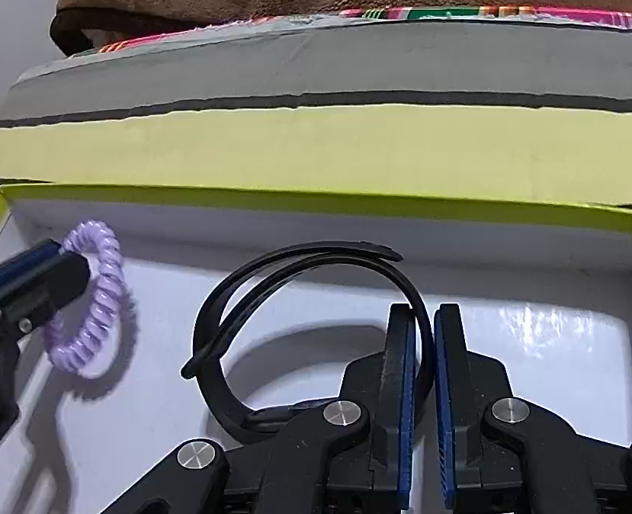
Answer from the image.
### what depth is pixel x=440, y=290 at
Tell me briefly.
138mm from the camera.

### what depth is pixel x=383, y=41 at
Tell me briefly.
197mm from the camera.

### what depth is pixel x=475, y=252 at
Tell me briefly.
128mm from the camera.

